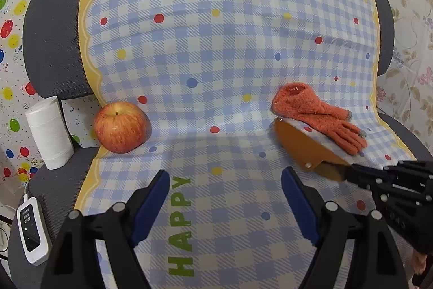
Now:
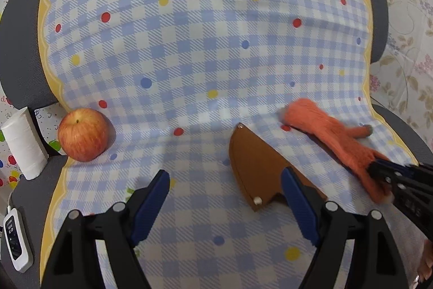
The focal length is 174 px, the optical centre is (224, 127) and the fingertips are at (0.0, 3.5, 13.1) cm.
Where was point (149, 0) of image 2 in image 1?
[203, 10]
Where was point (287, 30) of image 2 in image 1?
[310, 46]
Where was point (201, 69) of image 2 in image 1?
[240, 75]
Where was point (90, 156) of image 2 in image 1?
[128, 147]
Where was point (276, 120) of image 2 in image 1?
[299, 122]
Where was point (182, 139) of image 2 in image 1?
[220, 135]
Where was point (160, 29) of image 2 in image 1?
[211, 36]
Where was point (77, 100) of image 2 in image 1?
[115, 94]
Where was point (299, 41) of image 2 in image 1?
[319, 56]
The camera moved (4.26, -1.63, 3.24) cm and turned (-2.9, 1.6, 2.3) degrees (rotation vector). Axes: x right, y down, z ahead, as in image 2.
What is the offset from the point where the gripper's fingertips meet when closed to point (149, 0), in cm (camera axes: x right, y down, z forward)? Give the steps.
In image 1: (203, 10)
Lens distortion: too large to triangulate
Depth by eye ≈ 13.7 cm
Right of the camera ≈ -8.0 cm
Down from the camera ≈ -13.6 cm
Offset = (right, down, depth) - fingertips = (-8.0, -13.6, 13.7) - (0.0, 3.5, 13.1) = (-8.0, -17.1, 0.6) cm
Would closing now pinch that exact spot? no
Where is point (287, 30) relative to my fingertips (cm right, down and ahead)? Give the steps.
In image 1: (310, 46)
Lens distortion: too large to triangulate
Depth by eye ≈ 20.5 cm
Right of the camera ≈ 8.7 cm
Down from the camera ≈ -13.6 cm
Offset = (right, down, depth) - fingertips = (8.7, -13.6, 20.5) - (0.0, 3.5, 13.1) = (8.7, -17.1, 7.4) cm
Would closing now pinch that exact spot? no
